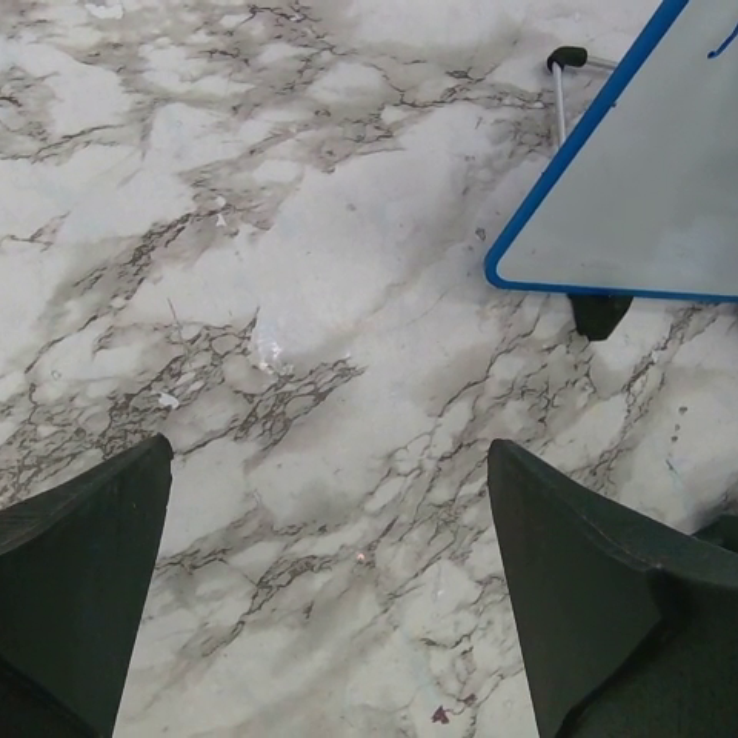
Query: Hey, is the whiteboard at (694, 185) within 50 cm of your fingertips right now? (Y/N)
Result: Y
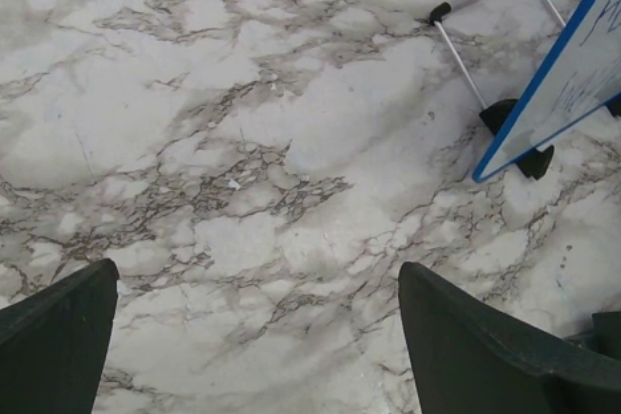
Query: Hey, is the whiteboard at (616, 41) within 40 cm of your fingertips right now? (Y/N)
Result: Y
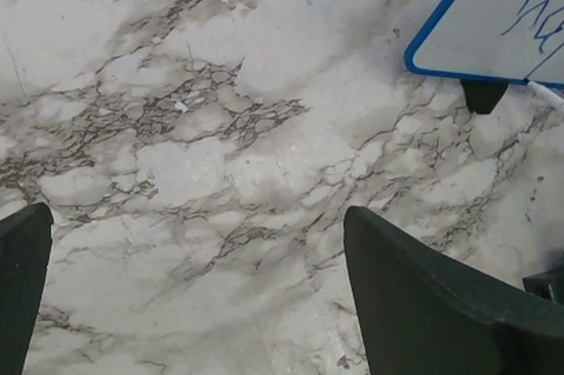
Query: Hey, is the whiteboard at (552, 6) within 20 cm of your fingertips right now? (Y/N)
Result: N
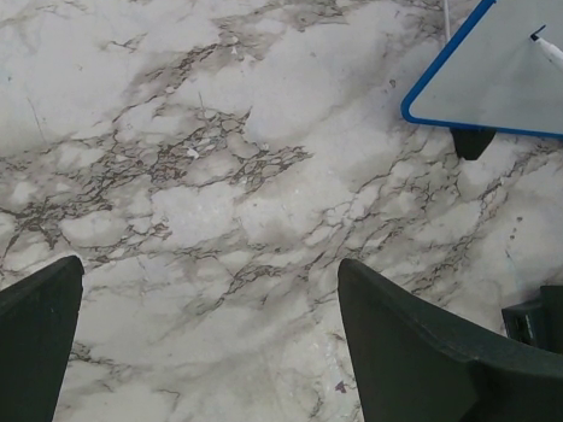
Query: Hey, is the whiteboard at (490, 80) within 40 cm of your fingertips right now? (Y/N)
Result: Y
